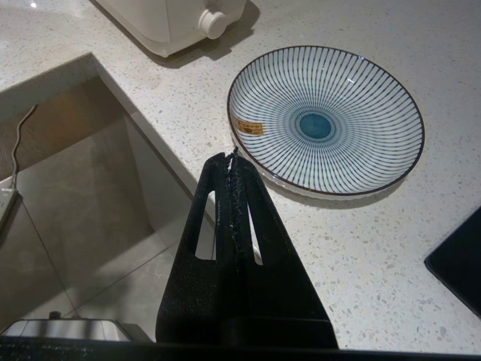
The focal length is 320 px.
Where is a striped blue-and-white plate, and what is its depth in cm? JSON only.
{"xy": [325, 119], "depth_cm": 33.3}
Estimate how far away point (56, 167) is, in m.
1.353
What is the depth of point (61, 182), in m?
1.314
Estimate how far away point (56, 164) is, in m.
1.359
